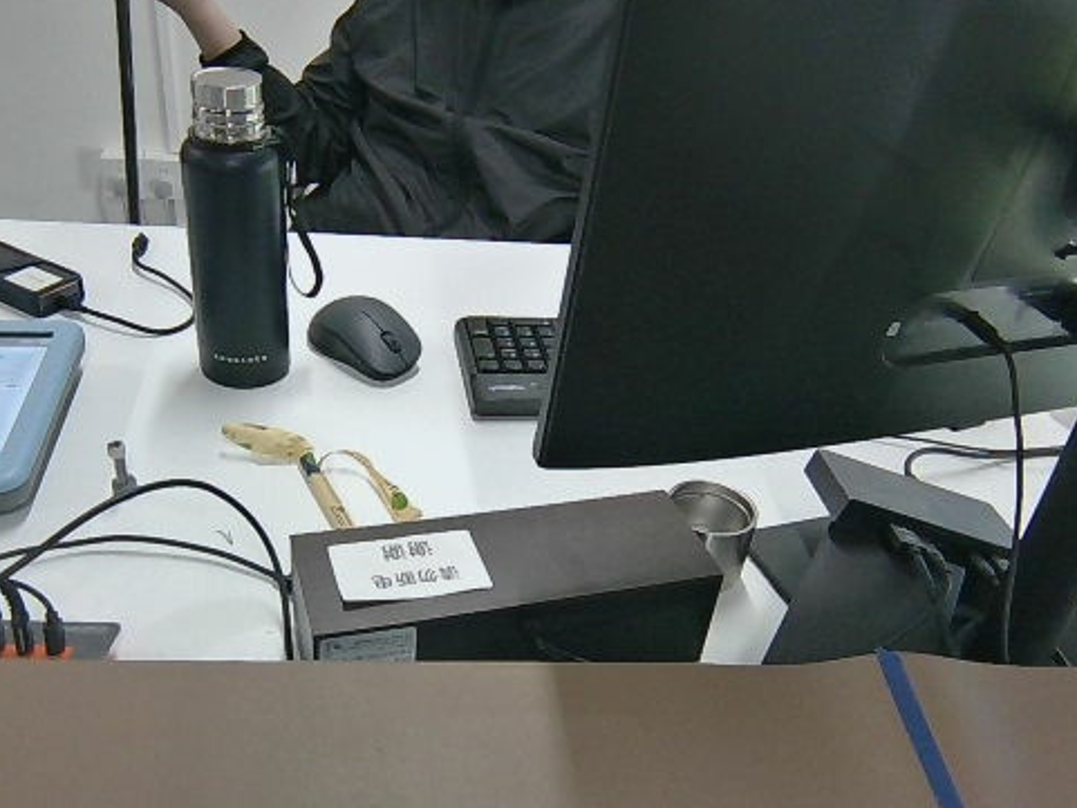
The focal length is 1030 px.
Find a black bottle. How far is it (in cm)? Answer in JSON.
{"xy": [231, 157], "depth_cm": 70.3}
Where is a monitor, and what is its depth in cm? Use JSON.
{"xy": [858, 162], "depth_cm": 44.2}
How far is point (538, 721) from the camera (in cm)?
42.6
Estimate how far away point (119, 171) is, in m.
2.186
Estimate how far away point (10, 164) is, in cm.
215.6
